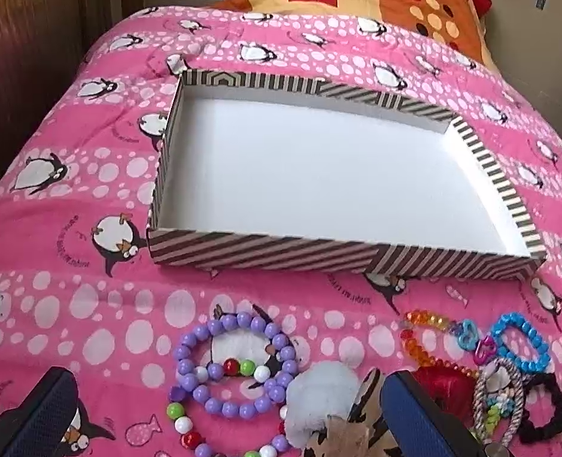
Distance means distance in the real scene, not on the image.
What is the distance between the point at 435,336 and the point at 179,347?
176 mm

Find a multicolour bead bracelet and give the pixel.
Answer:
(227, 443)

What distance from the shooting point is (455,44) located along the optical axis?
0.625m

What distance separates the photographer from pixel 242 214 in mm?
278

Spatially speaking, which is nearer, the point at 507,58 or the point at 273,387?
the point at 273,387

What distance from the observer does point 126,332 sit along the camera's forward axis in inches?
7.87

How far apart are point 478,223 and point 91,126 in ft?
1.282

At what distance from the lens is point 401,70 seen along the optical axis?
0.520 meters

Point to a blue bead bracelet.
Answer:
(521,343)

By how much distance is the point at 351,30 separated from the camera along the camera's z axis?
55.6 cm

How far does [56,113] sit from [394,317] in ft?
1.224

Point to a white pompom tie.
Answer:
(321, 405)

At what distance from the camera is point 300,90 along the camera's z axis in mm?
389

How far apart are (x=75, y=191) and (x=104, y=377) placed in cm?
15.9

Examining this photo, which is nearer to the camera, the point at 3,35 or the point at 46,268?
the point at 46,268

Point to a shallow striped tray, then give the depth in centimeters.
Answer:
(264, 250), 23.0 centimeters

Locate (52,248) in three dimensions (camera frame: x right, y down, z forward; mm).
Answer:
(-161, 11, 227)

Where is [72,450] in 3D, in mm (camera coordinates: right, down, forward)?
(-108, 116, 146)

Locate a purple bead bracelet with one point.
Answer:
(233,368)

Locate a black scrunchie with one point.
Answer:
[545, 412]

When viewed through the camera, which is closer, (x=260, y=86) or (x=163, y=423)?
(x=163, y=423)

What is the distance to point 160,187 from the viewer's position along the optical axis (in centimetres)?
24.9

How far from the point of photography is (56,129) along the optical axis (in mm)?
308
